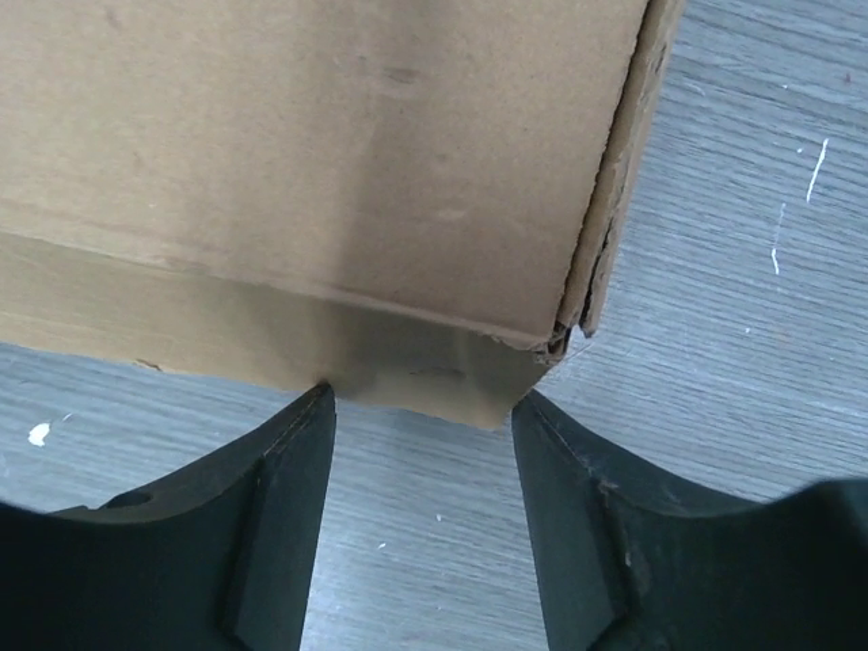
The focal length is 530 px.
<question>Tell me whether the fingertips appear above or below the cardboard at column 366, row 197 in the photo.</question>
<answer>below</answer>
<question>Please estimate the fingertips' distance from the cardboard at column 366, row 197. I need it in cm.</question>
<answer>7.0 cm</answer>
